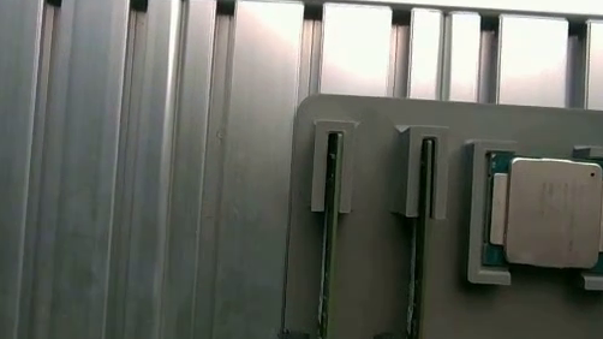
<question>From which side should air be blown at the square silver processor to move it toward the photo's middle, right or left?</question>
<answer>Right.</answer>
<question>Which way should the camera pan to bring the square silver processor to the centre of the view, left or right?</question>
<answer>Right.</answer>
